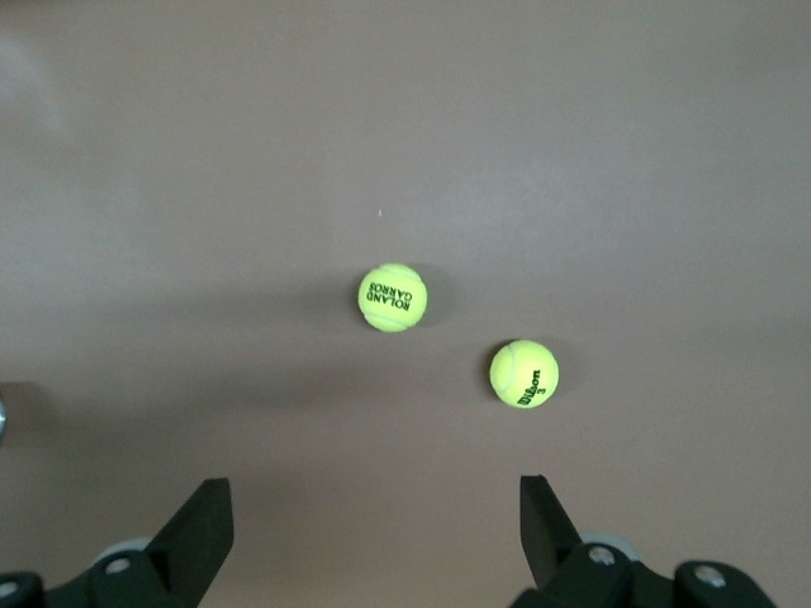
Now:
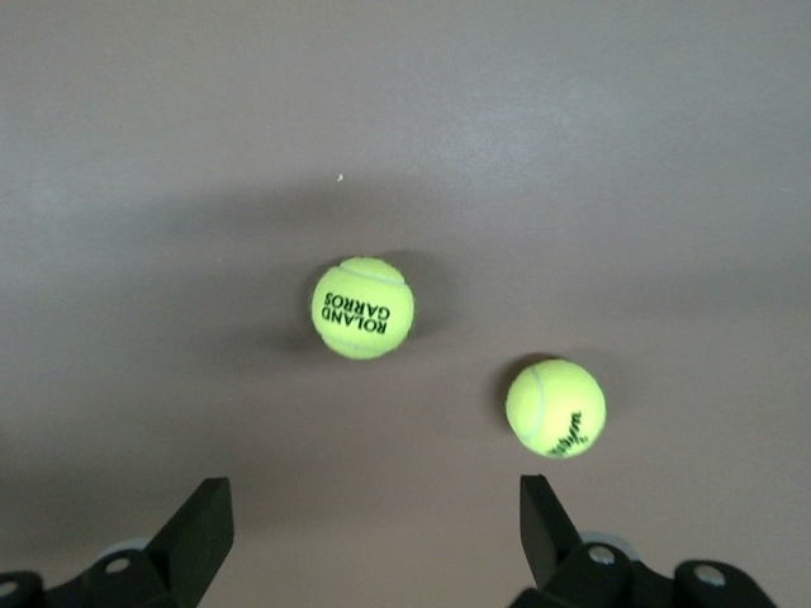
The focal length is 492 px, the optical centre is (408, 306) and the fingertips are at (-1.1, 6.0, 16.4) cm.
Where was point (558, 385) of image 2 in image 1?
[524, 353]
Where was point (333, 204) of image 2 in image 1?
[374, 231]
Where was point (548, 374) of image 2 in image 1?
[518, 346]
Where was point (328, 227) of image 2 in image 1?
[370, 245]
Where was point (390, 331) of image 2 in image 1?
[412, 309]
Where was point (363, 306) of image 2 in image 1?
[395, 291]
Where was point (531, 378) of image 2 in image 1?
[507, 350]
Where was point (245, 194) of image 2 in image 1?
[315, 222]
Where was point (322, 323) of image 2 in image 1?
[366, 303]
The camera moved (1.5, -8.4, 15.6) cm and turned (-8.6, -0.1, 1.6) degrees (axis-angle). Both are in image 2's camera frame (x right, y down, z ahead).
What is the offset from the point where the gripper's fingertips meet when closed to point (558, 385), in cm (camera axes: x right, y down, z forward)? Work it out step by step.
In image 1: (524, 353)
Lens distortion: small
Corrected for the turn = (524, 353) rotated by (8.6, 0.1, -1.6) degrees = (525, 276)
Shift in y = 276 - 385 = -109 px
Pixels from centre = 276 - 306 = -30 px
Depth = (focal length * move down - pixels from centre * move ahead) / shift = (492 * (-8.4) - (-30) * 15.6) / (-109) = (-4132.8 - (-468)) / (-109) = -3664.8 / (-109) = 33.6 cm
Right of the camera = (x - centre x) * depth / focal length = (558 - 408) * 33.6 / 492 = 10.2 cm
Down from the camera = (y - centre y) * depth / focal length = (385 - 306) * 33.6 / 492 = 5.4 cm
From the fingertips = (right, down, depth) - fingertips = (10.2, 5.4, 33.6) - (-1.1, 6.0, 16.4) = (11.3, -0.6, 17.2) cm
If I closed now, would that point be between the fingertips? no
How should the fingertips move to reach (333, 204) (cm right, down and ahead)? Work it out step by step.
In image 1: (374, 231)
Lens distortion: small
Corrected for the turn = (374, 231) rotated by (8.6, 0.1, -1.6) degrees = (370, 154)
Shift in y = 154 - 204 = -50 px
Pixels from centre = 154 - 306 = -152 px
Depth = (focal length * move down - pixels from centre * move ahead) / shift = (492 * (-8.4) - (-152) * 15.6) / (-50) = (-4132.8 - (-2371.2)) / (-50) = -1761.6 / (-50) = 35.2 cm
Right of the camera = (x - centre x) * depth / focal length = (333 - 408) * 35.2 / 492 = -5.4 cm
Down from the camera = (y - centre y) * depth / focal length = (204 - 306) * 35.2 / 492 = -7.3 cm
From the fingertips = (right, down, depth) - fingertips = (-5.4, -7.3, 35.2) - (-1.1, 6.0, 16.4) = (-4.3, -13.3, 18.8) cm
If I closed now, would that point be between the fingertips? no
